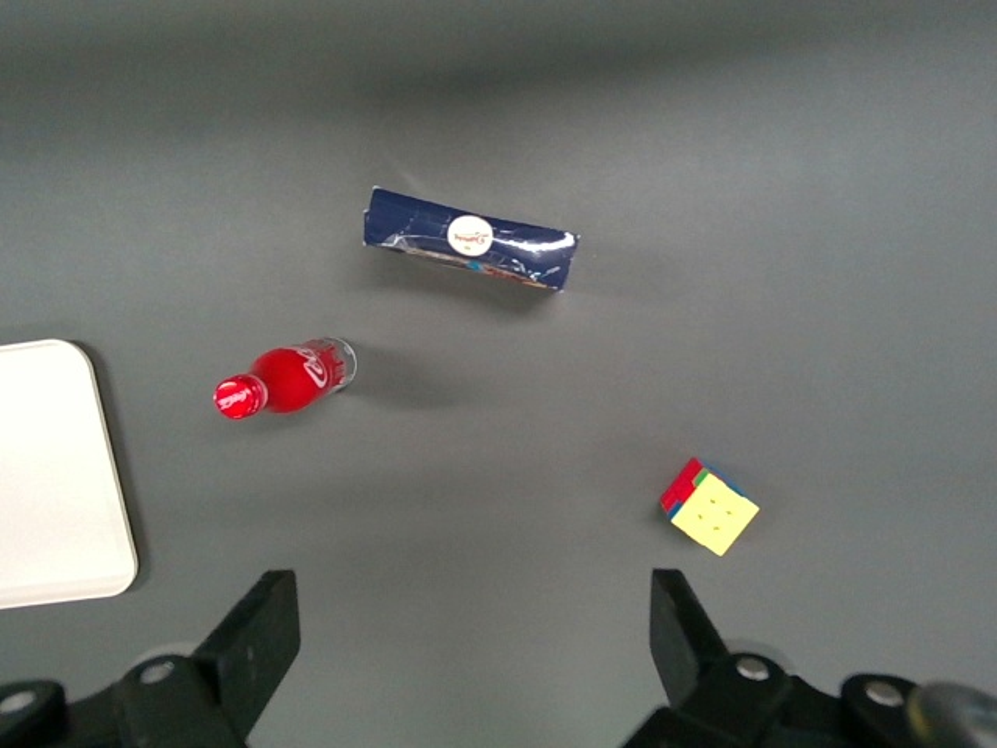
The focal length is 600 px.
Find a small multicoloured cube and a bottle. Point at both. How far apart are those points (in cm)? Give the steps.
Small multicoloured cube: at (704, 505), depth ≈ 52.6 cm
Bottle: at (285, 381), depth ≈ 44.7 cm
Offset in the image plane ≈ 35.6 cm
Depth offset = 52.6 - 44.7 = 7.9 cm
Straight-line distance = √(offset in the image plane² + depth offset²) = √(35.6² + 7.9²) = 36.5 cm
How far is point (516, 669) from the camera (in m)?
0.618
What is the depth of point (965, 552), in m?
0.581
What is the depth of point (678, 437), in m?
0.576
